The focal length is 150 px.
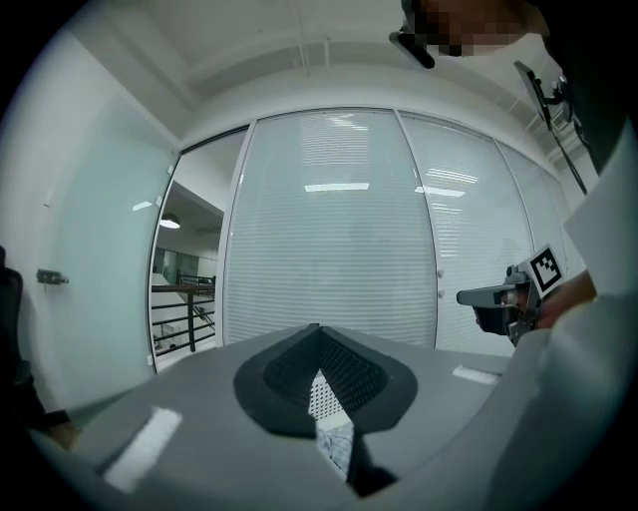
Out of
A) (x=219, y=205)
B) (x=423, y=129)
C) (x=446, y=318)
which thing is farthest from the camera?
(x=219, y=205)

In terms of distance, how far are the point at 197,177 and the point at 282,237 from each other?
193.1 centimetres

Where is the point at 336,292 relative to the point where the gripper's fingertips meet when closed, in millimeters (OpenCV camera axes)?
(73, 128, 573)

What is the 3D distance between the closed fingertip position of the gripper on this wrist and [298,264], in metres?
0.624

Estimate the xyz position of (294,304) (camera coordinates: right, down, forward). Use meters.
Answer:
(-0.117, 0.244, 0.693)

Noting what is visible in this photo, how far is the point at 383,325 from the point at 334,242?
0.463 metres

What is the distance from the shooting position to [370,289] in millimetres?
668

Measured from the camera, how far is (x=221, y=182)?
2.080 metres

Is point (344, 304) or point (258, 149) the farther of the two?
point (258, 149)

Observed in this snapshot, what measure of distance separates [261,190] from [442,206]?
1053 mm

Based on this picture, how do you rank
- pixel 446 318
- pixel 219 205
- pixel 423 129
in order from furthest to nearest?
pixel 219 205 → pixel 423 129 → pixel 446 318

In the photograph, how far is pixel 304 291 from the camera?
699 millimetres

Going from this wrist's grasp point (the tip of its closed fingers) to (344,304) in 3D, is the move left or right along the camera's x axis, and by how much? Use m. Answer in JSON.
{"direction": "right", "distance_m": 0.110}

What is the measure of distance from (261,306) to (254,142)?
112.9cm

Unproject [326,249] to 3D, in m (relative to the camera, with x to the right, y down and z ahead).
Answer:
(0.036, -0.024, 0.724)

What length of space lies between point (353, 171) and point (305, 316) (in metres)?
0.821

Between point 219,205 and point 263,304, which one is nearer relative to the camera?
point 263,304

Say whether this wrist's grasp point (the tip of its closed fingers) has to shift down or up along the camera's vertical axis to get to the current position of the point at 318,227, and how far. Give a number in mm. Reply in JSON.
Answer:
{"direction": "up", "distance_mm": 189}

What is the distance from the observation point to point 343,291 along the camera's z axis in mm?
680

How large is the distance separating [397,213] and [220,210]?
250.6 centimetres

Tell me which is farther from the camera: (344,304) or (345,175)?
(345,175)

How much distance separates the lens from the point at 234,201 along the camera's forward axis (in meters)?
0.828

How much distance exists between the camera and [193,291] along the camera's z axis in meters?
1.683

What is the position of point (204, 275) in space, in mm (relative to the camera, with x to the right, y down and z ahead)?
(-5920, 1142, 6686)

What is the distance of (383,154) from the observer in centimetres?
78.9

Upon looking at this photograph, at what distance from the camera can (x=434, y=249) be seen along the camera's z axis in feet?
2.164

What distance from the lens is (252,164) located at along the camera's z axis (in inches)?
34.32
